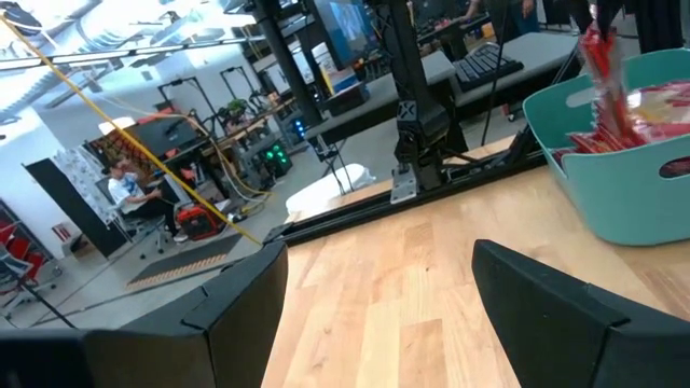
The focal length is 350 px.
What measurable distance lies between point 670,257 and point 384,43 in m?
0.43

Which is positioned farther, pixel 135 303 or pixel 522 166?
pixel 135 303

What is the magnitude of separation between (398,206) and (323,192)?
2.999ft

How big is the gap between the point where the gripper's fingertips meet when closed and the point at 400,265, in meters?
0.40

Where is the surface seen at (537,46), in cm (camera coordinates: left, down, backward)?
(-55.7, -44.3, -101.6)

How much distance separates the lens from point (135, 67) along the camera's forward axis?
15.992 ft

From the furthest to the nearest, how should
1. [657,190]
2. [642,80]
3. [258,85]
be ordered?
1. [258,85]
2. [642,80]
3. [657,190]

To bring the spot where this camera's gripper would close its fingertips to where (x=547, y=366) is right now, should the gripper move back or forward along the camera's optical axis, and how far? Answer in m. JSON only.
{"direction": "back", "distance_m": 0.037}

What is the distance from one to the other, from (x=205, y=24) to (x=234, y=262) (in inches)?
152.34

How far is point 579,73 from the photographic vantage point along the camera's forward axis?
1.723ft

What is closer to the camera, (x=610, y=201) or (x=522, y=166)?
(x=610, y=201)

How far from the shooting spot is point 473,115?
90.4 centimetres

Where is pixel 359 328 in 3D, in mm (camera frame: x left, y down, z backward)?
(-14, 158, -422)

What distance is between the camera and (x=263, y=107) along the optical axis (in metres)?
5.24

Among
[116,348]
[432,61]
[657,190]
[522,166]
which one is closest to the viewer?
[116,348]

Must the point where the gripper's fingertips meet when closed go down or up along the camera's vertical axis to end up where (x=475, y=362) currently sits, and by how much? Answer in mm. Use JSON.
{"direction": "down", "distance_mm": 131}

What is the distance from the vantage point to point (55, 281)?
5221 millimetres

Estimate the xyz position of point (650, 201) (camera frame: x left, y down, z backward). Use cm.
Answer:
(-27.6, 0.3, -31.5)

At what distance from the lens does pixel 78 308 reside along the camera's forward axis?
3.69 meters

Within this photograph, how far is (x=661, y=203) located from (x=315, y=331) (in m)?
0.39

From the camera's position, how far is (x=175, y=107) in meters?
5.01

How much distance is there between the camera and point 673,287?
29.6cm

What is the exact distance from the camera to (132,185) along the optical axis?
3.87 meters

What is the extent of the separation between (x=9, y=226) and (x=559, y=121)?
254.07 inches

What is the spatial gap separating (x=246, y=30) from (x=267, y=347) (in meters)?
6.02

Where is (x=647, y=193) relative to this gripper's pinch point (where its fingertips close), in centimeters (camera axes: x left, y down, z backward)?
(-26.1, -2.3, -20.2)

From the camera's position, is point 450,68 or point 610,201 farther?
point 450,68
